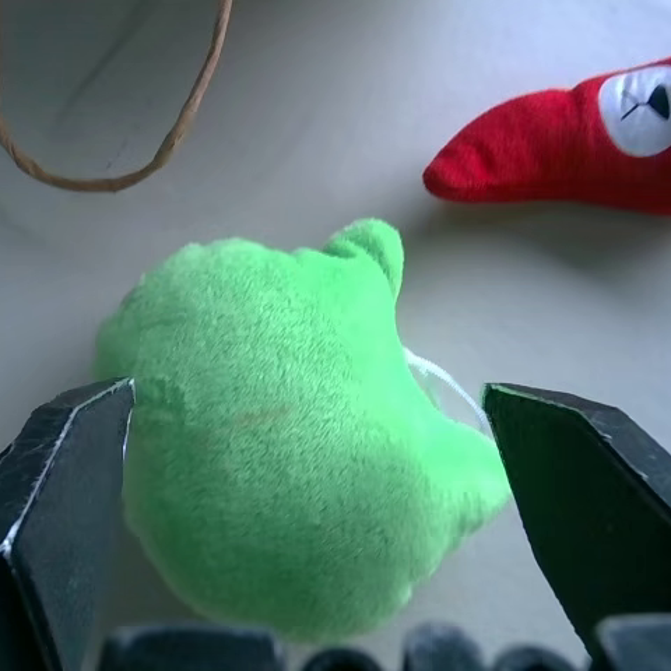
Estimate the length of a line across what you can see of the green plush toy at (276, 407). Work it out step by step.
True size ≈ 9.2 cm
Edge pixels: (202, 244), (376, 625)
Size in the image = √((376 - 202)² + (625 - 244)²) = 419 px
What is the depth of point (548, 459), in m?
0.085
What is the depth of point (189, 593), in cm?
11.2
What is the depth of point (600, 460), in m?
0.072
